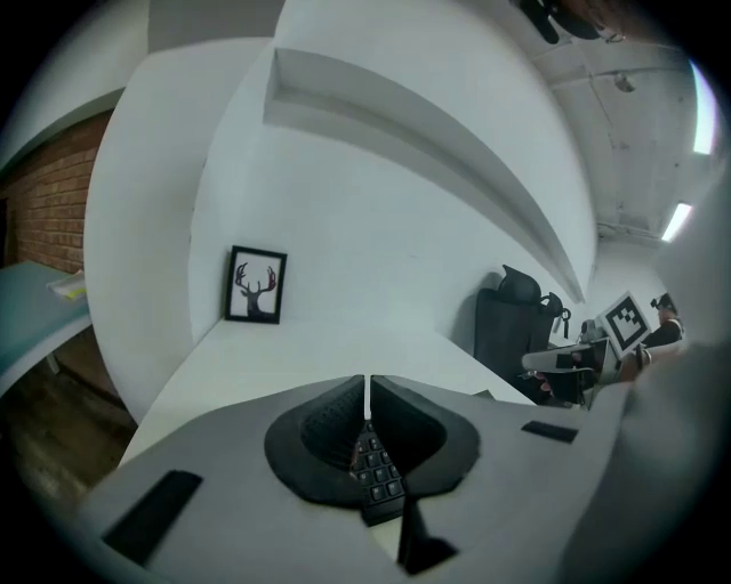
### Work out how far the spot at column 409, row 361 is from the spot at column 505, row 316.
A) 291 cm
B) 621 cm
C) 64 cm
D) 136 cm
C

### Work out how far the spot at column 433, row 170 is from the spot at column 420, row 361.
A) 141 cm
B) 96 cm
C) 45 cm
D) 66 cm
D

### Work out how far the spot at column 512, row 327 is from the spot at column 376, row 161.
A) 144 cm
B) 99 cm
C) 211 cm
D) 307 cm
B

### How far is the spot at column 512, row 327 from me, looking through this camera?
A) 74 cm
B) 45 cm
A

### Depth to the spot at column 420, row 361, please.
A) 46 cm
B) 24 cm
A

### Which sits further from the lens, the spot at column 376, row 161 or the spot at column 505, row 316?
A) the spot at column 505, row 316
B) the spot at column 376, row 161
A

